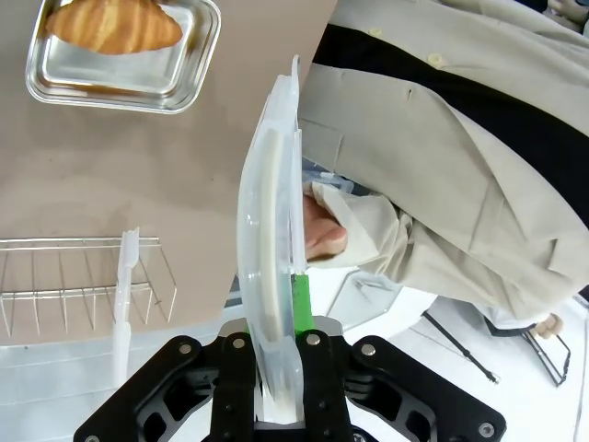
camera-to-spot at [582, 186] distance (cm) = 29.4
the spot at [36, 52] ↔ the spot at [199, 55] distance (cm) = 18.3
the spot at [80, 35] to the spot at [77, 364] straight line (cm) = 161.6
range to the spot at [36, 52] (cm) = 21.5
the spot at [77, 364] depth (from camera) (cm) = 128.1
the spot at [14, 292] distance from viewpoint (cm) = 34.2
